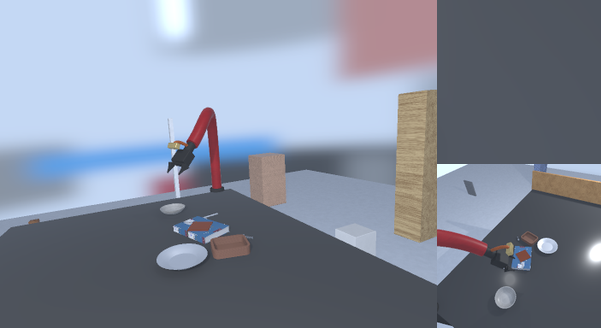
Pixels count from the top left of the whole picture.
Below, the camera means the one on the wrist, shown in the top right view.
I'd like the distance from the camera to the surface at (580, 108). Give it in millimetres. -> approximately 342 mm
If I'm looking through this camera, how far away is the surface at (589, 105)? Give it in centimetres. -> approximately 34.4 cm
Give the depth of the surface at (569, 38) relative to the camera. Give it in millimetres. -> approximately 372 mm
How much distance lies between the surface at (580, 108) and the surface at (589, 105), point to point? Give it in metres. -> approximately 0.009 m
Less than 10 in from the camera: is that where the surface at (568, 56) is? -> no
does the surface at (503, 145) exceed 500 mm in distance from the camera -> no
